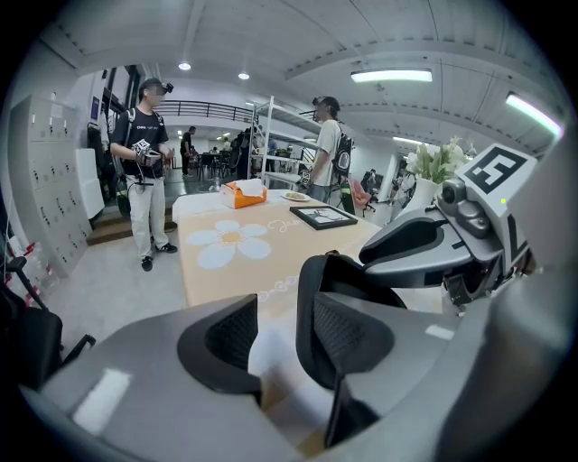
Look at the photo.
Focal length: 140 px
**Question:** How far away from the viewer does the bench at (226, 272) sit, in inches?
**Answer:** 7.9

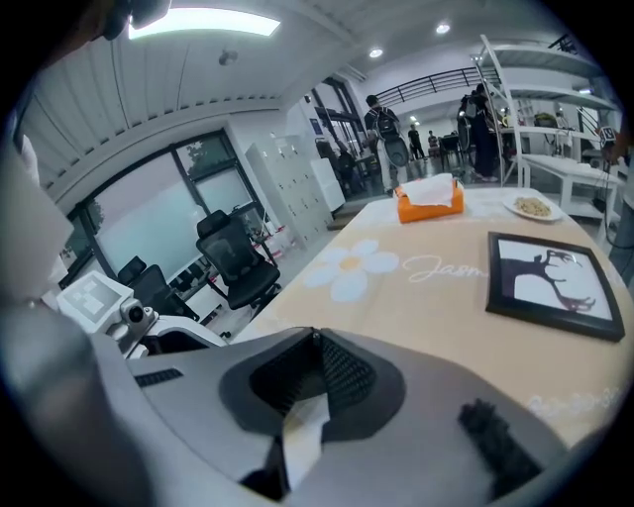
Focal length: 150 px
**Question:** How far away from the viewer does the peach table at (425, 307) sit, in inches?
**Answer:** 5.8

